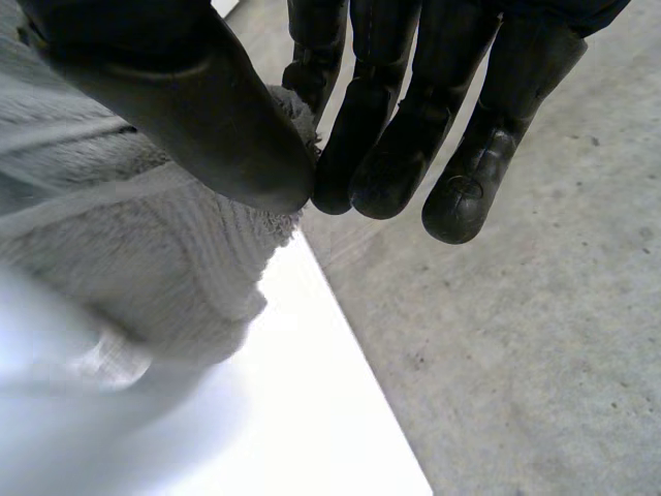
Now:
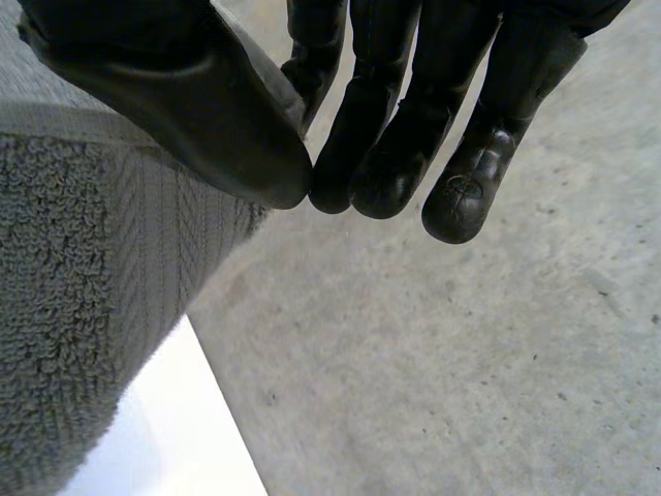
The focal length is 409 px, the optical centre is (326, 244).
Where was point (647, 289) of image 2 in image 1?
out of view
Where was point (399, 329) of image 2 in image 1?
[575, 286]
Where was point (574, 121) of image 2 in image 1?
out of view
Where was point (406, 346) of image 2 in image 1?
[585, 306]
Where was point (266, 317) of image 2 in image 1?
[411, 276]
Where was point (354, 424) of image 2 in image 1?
[520, 393]
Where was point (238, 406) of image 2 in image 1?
[382, 370]
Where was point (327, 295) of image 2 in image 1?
[482, 249]
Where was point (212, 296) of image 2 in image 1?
[349, 255]
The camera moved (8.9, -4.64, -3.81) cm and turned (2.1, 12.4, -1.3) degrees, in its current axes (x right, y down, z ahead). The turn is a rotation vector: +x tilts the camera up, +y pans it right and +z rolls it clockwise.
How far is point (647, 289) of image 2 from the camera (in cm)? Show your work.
In image 1: out of view, so can't triangulate
Depth ≈ 52.0 cm
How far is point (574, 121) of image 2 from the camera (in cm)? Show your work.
In image 1: out of view, so can't triangulate
Depth ≈ 57.3 cm
